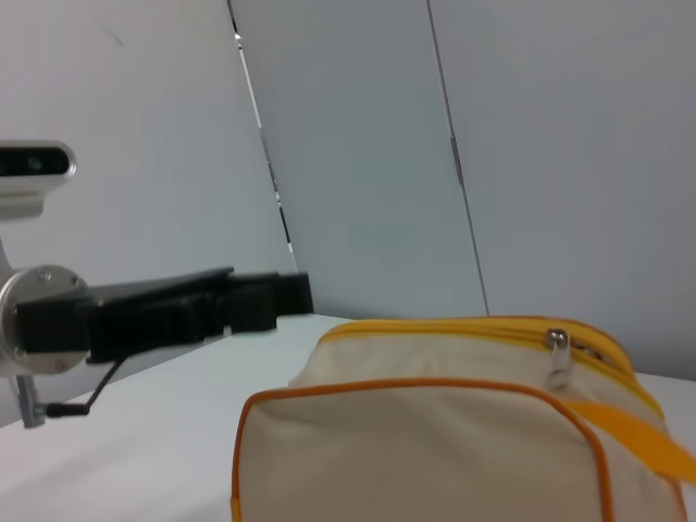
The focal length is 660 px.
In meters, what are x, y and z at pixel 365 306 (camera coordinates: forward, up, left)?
(0.870, -0.058, -0.014)

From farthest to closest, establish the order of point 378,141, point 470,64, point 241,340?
1. point 241,340
2. point 378,141
3. point 470,64

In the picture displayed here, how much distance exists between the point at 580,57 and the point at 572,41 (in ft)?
0.044

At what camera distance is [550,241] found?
0.597 meters

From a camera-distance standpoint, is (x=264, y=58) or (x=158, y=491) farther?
(x=264, y=58)

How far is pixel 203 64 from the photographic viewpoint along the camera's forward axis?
905 millimetres

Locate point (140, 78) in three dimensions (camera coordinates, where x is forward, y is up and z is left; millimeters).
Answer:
(861, 238, 278)

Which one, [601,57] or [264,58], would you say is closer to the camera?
[601,57]

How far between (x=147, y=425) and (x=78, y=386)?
225 mm

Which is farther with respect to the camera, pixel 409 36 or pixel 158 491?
pixel 409 36

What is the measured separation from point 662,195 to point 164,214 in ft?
2.037

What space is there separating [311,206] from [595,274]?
0.435 metres

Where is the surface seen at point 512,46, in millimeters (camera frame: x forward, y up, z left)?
(565, 184, -134)

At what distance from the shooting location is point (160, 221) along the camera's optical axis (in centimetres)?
88.4

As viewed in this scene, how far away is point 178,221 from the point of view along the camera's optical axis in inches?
35.31

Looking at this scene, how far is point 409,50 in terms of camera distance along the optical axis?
2.175 ft

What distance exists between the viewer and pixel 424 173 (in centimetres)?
69.9

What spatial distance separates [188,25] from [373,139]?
0.334 m

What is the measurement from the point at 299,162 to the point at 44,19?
1.142 ft

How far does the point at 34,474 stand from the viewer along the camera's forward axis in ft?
1.977

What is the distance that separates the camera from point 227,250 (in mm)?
938

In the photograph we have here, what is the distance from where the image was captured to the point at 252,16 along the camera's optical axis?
2.871 ft

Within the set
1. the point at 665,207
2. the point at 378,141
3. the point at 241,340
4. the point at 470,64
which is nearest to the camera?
the point at 665,207
